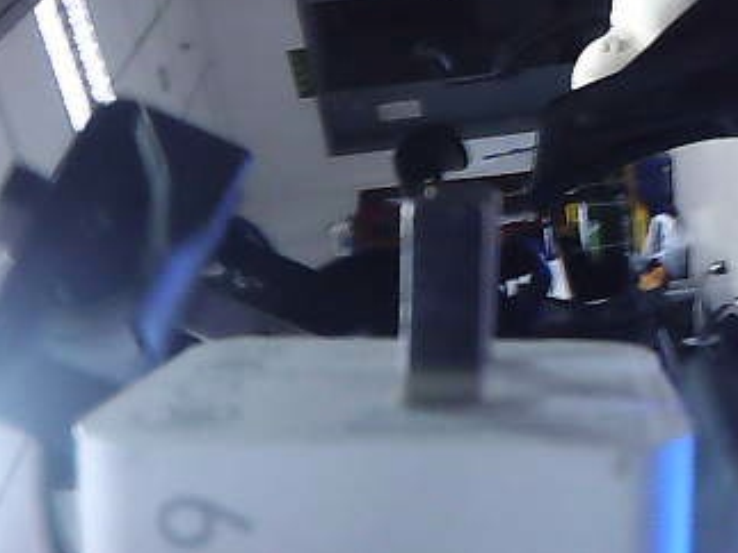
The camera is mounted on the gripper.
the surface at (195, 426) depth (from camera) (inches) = 3.1
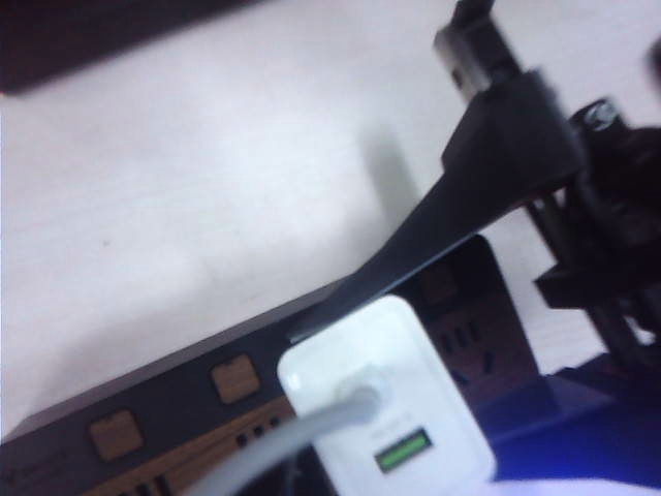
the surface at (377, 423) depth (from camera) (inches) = 3.8
